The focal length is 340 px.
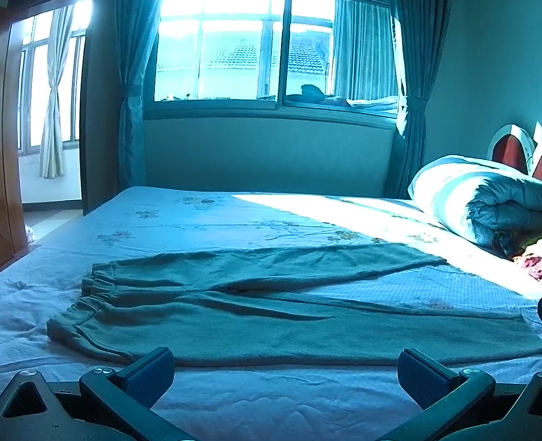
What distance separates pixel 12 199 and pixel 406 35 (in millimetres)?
2943

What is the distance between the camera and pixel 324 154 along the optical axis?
2.071m

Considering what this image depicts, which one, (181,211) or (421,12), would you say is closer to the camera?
(181,211)

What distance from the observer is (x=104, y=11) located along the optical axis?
1.664 m

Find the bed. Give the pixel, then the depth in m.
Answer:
[288, 405], 0.354 m

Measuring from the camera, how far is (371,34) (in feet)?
7.220

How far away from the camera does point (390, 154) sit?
6.906 ft

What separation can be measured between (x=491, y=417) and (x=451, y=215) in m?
1.186

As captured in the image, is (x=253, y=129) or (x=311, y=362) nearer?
(x=311, y=362)

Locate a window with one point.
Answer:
(278, 40)

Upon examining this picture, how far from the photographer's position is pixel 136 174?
6.138 ft

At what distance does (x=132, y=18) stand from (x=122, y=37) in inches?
5.00

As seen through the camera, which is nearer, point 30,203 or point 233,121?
point 233,121

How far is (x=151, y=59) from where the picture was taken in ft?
6.182

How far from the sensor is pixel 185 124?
6.413 feet

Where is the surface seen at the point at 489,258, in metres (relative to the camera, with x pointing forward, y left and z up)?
(0.900, -0.680, -0.096)

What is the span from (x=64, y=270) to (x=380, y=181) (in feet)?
6.266

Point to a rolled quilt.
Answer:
(483, 200)

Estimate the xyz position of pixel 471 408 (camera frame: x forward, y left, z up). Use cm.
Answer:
(6.4, -5.0, -4.5)

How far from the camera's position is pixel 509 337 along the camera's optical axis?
49.6 cm
